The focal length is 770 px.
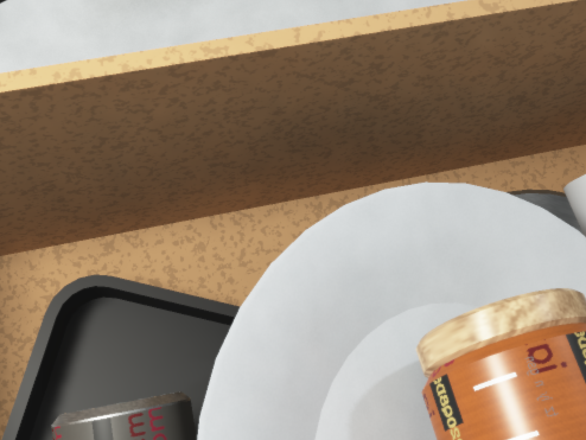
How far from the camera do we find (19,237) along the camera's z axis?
49.1cm

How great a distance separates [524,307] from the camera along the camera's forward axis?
30.0cm

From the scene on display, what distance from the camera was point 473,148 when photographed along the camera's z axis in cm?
52.8

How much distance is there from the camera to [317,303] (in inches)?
13.25

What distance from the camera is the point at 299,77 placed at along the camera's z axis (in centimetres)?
36.7

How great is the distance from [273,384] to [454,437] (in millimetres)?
75

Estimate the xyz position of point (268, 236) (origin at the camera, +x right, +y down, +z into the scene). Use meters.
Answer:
(-0.017, 0.011, 0.536)

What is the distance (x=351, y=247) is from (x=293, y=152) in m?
0.126

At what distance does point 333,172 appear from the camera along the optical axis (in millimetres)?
509

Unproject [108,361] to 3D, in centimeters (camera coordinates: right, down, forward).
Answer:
(-11.8, 9.0, 49.9)

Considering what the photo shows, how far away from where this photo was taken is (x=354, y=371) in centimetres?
34.5

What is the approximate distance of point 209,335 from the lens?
1.670ft

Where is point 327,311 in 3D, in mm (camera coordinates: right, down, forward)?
(15, 40, 340)

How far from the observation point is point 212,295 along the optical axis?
1.706 ft
